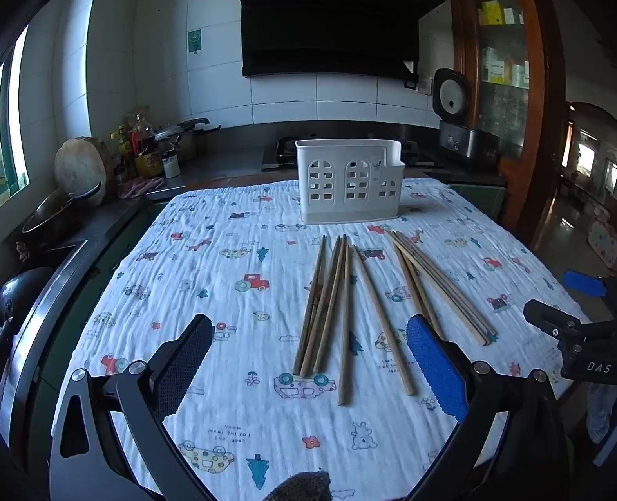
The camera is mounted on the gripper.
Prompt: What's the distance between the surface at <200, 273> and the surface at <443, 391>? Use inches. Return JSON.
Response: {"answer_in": 13.1}

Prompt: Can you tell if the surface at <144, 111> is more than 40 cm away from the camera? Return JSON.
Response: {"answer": true}

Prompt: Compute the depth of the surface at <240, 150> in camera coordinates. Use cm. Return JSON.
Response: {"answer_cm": 108.8}

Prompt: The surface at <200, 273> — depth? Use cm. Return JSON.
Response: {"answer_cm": 32.8}

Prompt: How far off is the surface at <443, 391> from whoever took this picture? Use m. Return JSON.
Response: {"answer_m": 0.067}

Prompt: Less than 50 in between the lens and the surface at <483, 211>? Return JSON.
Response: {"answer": true}

